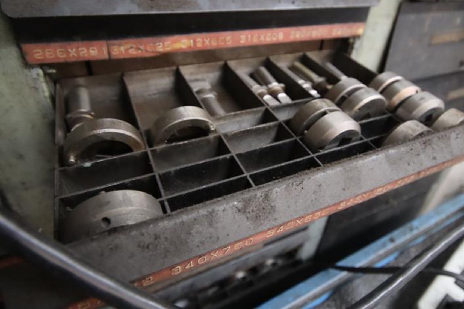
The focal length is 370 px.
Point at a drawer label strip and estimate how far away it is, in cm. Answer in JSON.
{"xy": [181, 43], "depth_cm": 60.1}
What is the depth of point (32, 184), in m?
0.649
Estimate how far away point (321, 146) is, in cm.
53.9
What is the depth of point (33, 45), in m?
0.505
